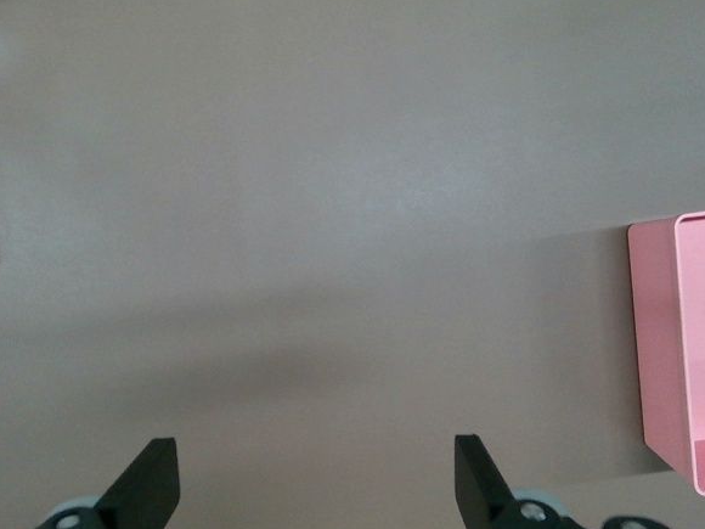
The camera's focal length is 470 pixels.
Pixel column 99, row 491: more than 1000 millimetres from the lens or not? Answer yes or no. no
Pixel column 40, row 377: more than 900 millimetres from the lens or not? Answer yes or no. no
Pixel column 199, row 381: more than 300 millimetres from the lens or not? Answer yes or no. yes
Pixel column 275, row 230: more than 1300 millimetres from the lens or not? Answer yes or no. no
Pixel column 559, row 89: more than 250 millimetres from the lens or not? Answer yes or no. yes
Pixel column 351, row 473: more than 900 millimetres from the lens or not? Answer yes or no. no
